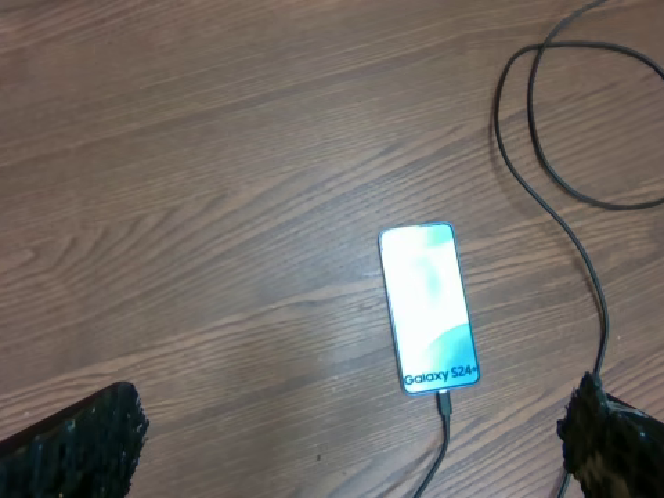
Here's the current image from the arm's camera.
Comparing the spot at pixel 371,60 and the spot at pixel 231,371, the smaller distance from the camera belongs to the spot at pixel 231,371.
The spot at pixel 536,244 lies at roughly 450 mm from the camera.
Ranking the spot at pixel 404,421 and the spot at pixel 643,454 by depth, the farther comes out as the spot at pixel 404,421.
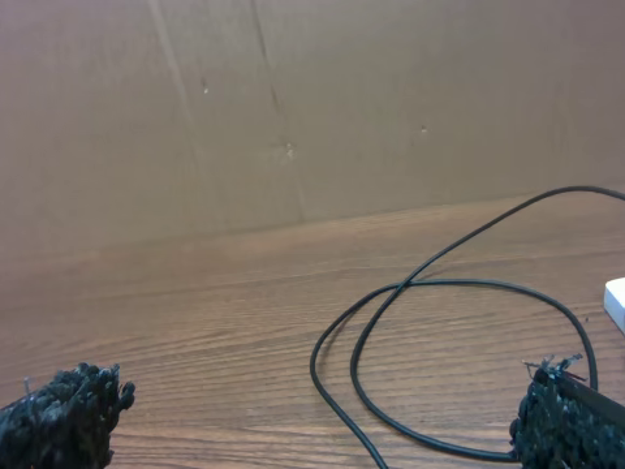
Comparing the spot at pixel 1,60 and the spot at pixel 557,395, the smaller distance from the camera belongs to the spot at pixel 557,395.
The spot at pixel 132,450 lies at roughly 336 mm from the camera.
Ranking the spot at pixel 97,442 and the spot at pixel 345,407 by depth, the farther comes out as the spot at pixel 345,407.
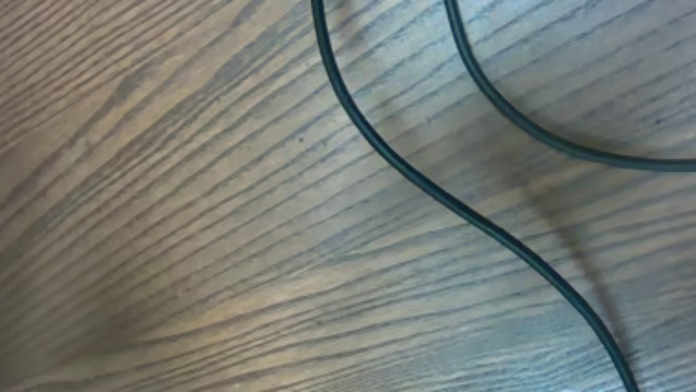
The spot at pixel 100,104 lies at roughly 297 mm from the camera.
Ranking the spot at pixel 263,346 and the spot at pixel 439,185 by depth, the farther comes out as the spot at pixel 263,346.
